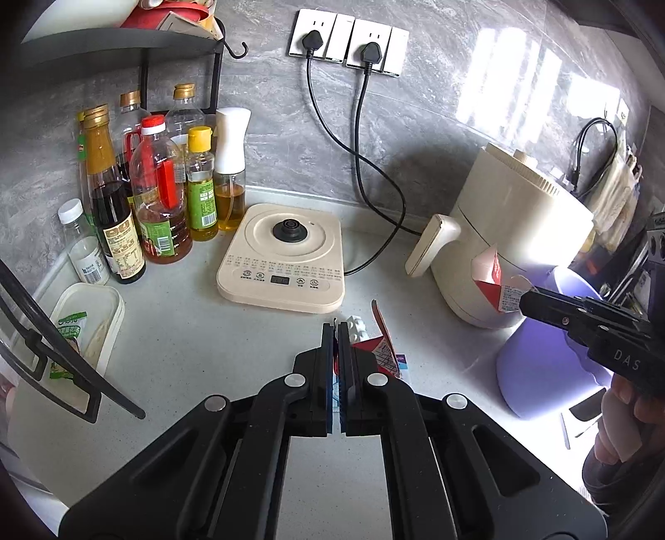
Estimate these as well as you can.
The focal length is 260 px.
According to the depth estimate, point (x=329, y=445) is 21.1 centimetres from the camera.
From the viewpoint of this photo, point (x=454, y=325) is 36.6 centimetres away.
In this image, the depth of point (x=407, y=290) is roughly 40.3 centimetres.
